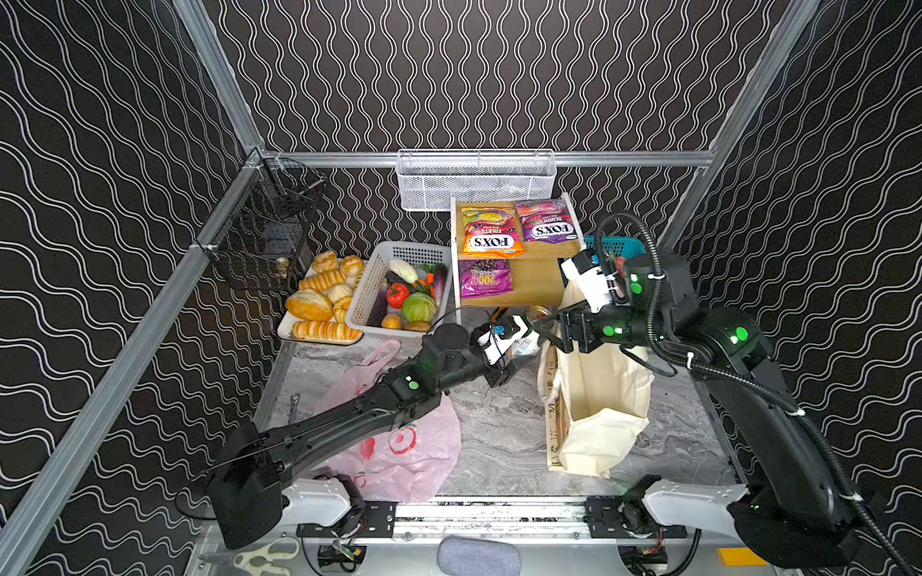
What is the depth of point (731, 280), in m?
0.896
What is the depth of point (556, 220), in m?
0.817
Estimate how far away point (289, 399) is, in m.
0.930
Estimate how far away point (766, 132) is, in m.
0.804
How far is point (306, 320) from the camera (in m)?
1.052
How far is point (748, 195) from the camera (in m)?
0.841
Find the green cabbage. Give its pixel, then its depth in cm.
(419, 307), 100.9 cm
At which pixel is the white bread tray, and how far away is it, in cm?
(286, 330), 105.9 cm
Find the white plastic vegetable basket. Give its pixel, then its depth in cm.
(402, 289), 107.8 cm
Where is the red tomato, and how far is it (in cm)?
(396, 293), 107.2 cm
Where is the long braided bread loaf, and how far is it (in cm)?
(303, 329), 102.9 cm
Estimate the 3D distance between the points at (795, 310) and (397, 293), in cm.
92.8
